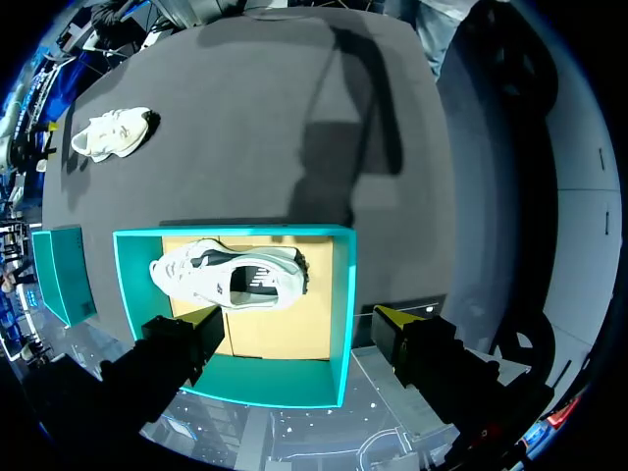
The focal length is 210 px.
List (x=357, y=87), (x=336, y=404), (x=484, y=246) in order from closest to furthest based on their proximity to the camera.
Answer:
(x=336, y=404), (x=357, y=87), (x=484, y=246)

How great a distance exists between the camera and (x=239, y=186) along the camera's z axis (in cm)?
36.1

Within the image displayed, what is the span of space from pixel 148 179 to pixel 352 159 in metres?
0.44

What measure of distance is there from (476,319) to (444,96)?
0.60m

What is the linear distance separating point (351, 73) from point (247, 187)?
333 mm

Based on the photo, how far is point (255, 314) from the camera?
38.0 cm

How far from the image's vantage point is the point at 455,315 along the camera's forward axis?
398mm

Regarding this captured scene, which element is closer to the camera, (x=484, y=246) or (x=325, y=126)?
(x=325, y=126)

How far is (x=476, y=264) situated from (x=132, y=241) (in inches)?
29.27

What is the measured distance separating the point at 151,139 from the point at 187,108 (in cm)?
11.5

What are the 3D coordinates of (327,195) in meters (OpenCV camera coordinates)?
(0.035, -0.070, 0.366)

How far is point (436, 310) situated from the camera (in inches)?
15.54

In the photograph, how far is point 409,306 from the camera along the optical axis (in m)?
0.39

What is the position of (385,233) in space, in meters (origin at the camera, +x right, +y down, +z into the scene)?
(0.146, -0.004, 0.375)

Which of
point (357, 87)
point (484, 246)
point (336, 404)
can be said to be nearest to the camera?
point (336, 404)

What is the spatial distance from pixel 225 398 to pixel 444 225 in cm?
55.0

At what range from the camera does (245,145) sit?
1.161 feet

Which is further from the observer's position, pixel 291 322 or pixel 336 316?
pixel 291 322

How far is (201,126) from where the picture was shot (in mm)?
347

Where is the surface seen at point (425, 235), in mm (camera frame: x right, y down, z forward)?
(241, 0, 377)

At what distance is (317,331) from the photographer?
15.15 inches

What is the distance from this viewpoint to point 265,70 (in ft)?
1.10

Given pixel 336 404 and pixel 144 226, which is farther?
pixel 144 226
